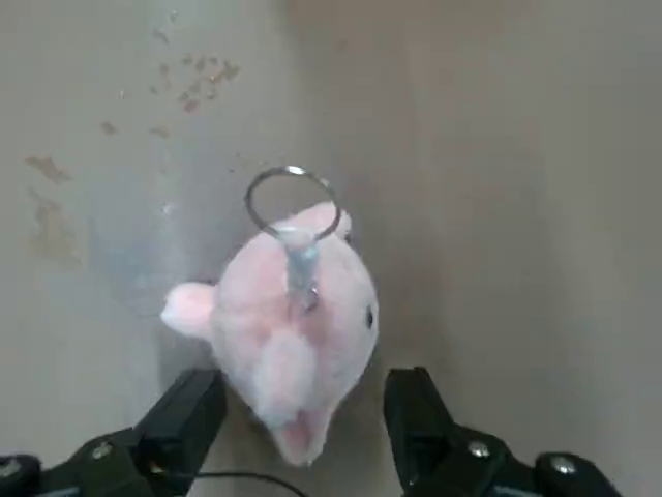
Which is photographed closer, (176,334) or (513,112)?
(176,334)

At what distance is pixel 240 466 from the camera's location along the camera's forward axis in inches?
8.05

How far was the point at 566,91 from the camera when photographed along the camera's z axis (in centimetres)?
24.7

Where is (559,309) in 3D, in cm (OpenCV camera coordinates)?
(13.3, 3.3, 23.5)

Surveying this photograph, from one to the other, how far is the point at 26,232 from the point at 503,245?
25.7cm

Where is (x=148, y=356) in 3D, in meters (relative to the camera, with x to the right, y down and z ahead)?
(-0.095, 0.053, 0.203)

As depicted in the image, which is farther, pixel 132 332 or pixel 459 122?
pixel 459 122

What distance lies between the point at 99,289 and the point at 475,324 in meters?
0.203

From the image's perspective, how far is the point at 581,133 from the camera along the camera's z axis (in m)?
0.246

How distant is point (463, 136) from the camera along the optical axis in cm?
23.6

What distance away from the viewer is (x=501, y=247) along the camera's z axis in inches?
9.19

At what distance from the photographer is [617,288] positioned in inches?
9.51

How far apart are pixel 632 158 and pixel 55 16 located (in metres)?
0.344

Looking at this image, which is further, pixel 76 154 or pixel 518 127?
pixel 518 127

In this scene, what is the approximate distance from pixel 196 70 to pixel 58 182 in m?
0.093

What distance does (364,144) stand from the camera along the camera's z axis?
0.746 feet

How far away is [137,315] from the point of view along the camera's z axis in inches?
8.03

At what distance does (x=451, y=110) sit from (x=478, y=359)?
0.479 feet

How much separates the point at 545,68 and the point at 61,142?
0.925 ft

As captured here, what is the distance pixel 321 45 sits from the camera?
0.228 m

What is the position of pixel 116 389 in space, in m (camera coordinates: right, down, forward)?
(-0.110, 0.069, 0.200)
